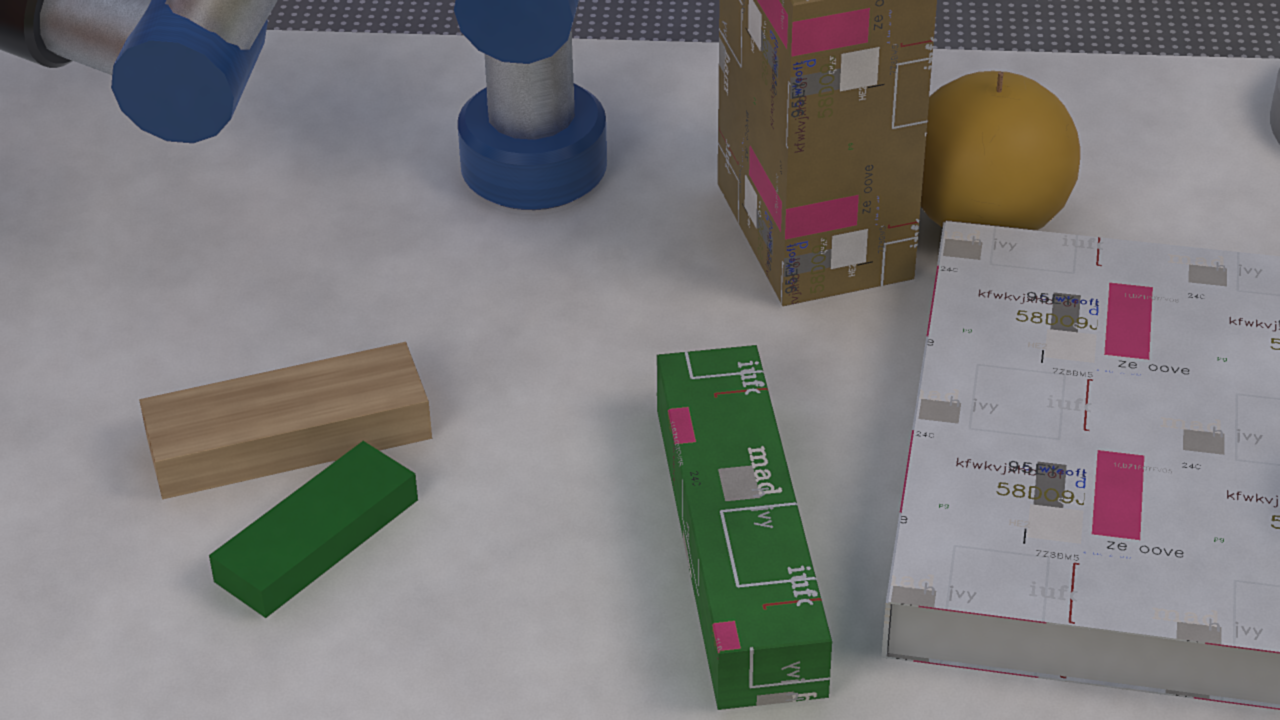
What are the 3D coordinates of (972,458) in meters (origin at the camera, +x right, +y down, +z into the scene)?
(0.140, 0.041, 1.036)

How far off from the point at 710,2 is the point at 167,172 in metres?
1.85

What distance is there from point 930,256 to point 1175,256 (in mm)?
120

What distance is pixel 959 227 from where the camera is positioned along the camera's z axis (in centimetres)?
115.2

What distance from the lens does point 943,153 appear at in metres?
1.15

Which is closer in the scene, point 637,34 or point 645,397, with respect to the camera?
point 645,397

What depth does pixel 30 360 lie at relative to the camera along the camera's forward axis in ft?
3.74

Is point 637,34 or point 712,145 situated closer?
point 712,145

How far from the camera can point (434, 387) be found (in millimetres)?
1123

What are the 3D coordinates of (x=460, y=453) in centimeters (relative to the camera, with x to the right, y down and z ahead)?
(-8.0, 4.1, 109.1)

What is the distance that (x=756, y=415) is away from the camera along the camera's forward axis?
1.05m

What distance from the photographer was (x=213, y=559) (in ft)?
3.35

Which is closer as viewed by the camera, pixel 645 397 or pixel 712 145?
pixel 645 397

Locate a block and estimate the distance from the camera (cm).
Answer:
(313,528), 103.4 cm

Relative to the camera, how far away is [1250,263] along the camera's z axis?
113.0cm

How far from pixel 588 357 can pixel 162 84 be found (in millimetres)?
228

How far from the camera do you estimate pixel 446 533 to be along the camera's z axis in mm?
1054

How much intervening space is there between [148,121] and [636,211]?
24.7 cm
